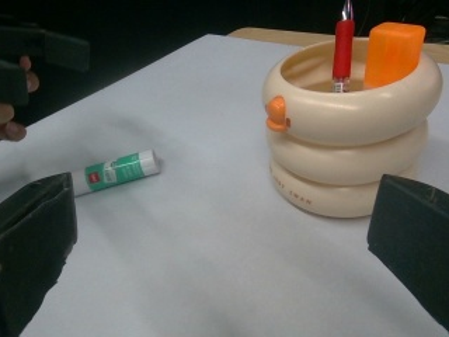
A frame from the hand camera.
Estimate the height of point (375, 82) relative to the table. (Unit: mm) 87 millimeters
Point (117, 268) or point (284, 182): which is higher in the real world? Point (284, 182)
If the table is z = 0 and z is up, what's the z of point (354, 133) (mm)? 78 millimeters
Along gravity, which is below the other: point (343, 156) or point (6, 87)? Point (343, 156)
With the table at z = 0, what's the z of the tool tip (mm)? 114 millimeters
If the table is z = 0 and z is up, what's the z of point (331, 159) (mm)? 60 millimeters
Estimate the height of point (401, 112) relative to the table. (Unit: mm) 85 millimeters
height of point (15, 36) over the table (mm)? 153 millimeters
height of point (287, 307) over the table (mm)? 0 millimeters
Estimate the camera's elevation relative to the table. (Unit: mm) 191 millimeters
